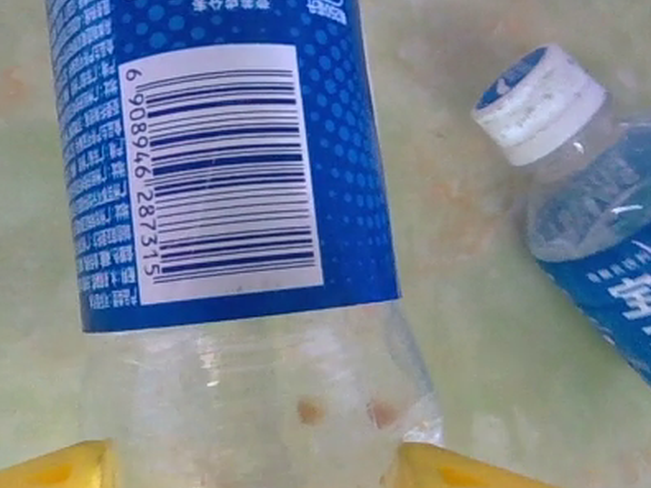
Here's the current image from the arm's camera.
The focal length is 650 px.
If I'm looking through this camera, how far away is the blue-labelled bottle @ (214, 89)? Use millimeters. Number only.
82
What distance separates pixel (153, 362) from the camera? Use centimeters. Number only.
8.1
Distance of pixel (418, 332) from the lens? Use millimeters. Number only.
206
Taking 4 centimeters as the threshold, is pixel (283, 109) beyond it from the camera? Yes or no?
Yes
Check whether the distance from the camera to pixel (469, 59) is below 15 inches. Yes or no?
Yes
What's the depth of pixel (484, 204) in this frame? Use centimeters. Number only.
22.2
